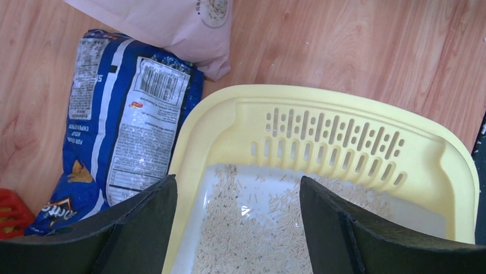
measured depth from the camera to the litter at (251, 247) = 32.6 centimetres
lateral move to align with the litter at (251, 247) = 1.5 centimetres right
